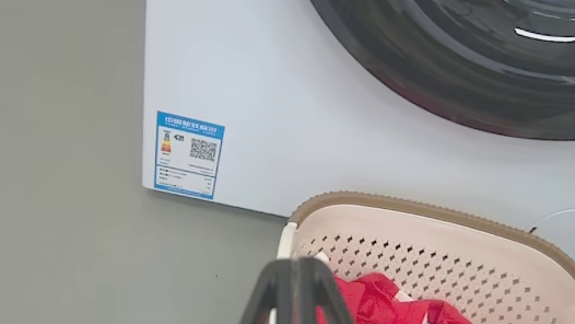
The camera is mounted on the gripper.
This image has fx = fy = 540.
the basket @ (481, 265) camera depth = 52.7 cm
